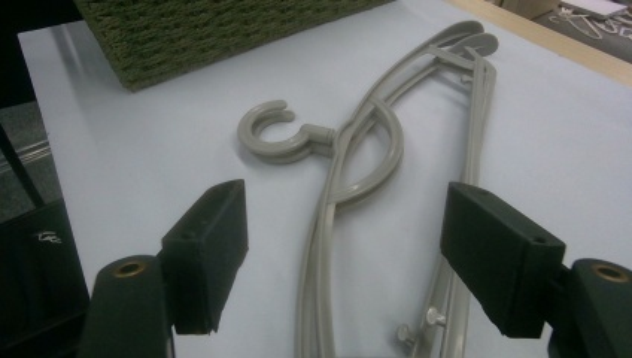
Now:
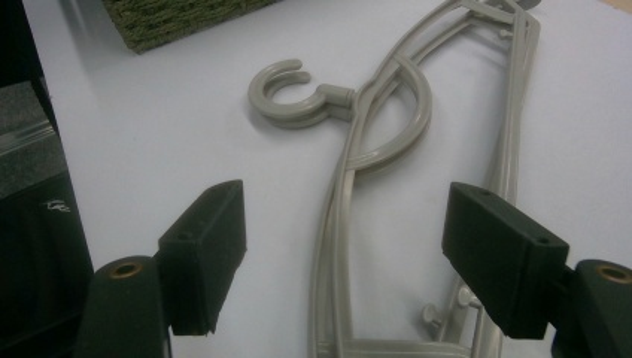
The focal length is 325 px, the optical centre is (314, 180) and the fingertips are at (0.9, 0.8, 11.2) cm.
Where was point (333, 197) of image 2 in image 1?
[316, 226]
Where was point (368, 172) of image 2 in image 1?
[348, 204]
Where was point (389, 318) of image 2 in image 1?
[368, 339]
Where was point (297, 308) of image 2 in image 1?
[284, 330]
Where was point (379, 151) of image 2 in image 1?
[358, 185]
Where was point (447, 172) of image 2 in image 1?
[419, 203]
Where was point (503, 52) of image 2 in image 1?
[465, 94]
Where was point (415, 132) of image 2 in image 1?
[390, 165]
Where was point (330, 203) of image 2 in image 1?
[313, 231]
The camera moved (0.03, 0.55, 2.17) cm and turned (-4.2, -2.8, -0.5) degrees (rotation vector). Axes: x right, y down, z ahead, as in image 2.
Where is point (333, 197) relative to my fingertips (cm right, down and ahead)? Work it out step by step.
Same point in image 1: (316, 226)
Lens distortion: small
With the camera's turn undone = (316, 226) rotated by (4.2, 2.8, 0.5) degrees = (332, 202)
Parallax in y = 202 - 197 = 5 px, too small to triangulate
Depth by eye ~ 19.8 cm
Right of the camera = (x - centre x) * depth / focal length = (333 - 314) * 19.8 / 325 = 1.2 cm
Down from the camera = (y - centre y) * depth / focal length = (197 - 180) * 19.8 / 325 = 1.0 cm
Offset = (right, down, depth) - fingertips = (1.2, 1.0, 19.8) - (0.9, 0.8, 11.2) = (0.3, 0.2, 8.6) cm
Is that point where the fingertips would close? no
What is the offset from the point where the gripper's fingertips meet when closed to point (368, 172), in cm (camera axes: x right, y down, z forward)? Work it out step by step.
Same point in image 1: (348, 204)
Lens distortion: small
With the camera's turn undone = (348, 204) rotated by (4.2, 2.8, 0.5) degrees = (364, 181)
Parallax in y = 181 - 172 = 9 px, too small to triangulate
Depth by eye ~ 20.5 cm
Right of the camera = (x - centre x) * depth / focal length = (368 - 314) * 20.5 / 325 = 3.4 cm
Down from the camera = (y - centre y) * depth / focal length = (172 - 180) * 20.5 / 325 = -0.5 cm
Offset = (right, down, depth) - fingertips = (3.4, -0.5, 20.5) - (0.9, 0.8, 11.2) = (2.5, -1.3, 9.3) cm
Is that point where the fingertips would close? no
